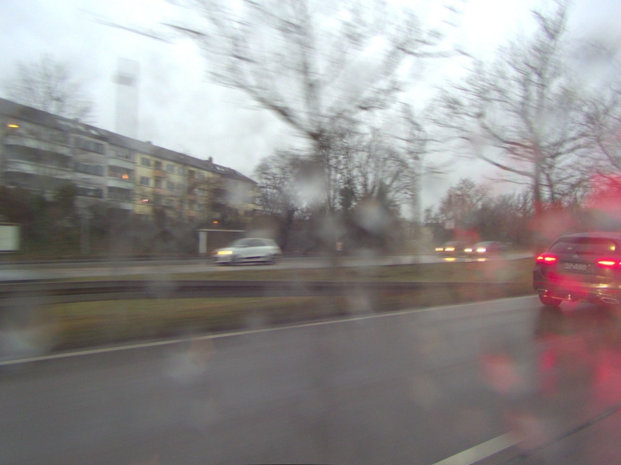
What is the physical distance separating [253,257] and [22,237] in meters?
20.0

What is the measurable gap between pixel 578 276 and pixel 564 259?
382mm

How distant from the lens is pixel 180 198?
34774 millimetres

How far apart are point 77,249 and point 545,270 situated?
103 ft

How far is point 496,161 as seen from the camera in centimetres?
1899

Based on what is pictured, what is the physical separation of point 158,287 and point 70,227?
103 feet

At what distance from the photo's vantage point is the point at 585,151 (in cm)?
2183

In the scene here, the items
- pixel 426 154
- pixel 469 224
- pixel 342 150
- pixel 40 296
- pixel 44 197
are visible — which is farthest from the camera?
pixel 469 224

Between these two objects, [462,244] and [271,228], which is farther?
[271,228]

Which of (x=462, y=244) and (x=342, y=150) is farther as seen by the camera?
(x=462, y=244)

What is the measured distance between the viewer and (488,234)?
201 feet

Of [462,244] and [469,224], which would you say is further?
[469,224]

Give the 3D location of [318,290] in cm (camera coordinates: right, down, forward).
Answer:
(15, 118, 803)

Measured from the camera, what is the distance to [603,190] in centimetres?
2790

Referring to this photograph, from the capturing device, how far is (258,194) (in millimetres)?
40020

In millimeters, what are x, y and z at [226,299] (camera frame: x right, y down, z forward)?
(-1756, 1344, 7913)

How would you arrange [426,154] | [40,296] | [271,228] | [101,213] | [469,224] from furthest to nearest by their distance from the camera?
[469,224] → [271,228] → [101,213] → [426,154] → [40,296]

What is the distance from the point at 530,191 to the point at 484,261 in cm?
458

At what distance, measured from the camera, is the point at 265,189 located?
36016mm

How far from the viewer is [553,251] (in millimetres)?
7347

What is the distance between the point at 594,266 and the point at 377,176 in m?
40.9

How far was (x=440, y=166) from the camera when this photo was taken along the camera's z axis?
16975mm

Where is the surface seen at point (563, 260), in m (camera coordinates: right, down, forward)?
(4.61, 0.50, 7.23)
